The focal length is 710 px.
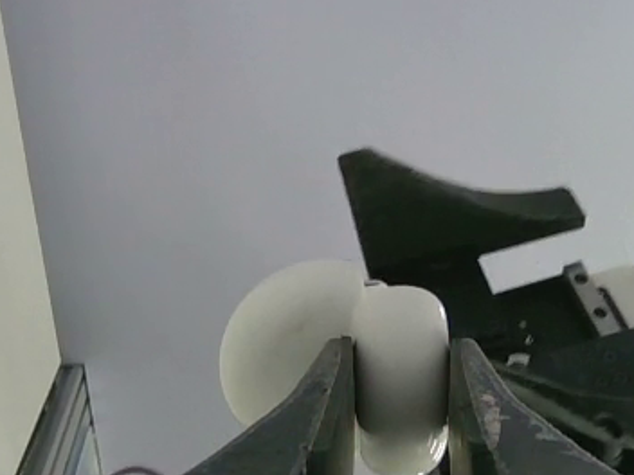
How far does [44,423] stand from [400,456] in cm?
61.6

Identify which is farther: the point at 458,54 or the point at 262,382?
the point at 458,54

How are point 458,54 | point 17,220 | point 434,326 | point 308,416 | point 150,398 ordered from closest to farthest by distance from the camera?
point 308,416, point 434,326, point 17,220, point 458,54, point 150,398

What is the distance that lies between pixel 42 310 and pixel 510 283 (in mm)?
510

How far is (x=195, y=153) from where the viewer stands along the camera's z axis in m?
0.74

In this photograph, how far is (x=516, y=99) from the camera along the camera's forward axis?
29.64 inches

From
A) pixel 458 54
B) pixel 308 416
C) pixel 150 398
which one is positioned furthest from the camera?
pixel 150 398

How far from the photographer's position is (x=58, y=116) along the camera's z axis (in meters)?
0.71

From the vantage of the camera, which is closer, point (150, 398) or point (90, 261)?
point (90, 261)

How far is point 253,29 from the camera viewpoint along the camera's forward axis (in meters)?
0.70

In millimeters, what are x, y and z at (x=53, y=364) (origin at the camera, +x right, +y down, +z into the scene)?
(-251, 122, 707)

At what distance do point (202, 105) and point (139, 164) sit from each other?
0.09 m

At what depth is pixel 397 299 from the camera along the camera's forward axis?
143 millimetres

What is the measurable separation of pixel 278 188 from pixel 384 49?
0.597 feet

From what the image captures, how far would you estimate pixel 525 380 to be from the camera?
21.0 cm

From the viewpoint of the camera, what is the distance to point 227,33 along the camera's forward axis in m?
0.70

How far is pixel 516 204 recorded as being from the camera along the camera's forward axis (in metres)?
0.30

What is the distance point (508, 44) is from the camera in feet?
2.40

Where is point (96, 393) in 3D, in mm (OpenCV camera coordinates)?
(-246, 176, 824)

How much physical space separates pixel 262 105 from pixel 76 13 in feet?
0.60

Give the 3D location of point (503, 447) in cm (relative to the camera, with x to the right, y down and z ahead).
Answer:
(2.3, 2.7, 8.6)

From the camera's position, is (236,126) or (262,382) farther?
(236,126)

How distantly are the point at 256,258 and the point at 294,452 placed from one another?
703mm
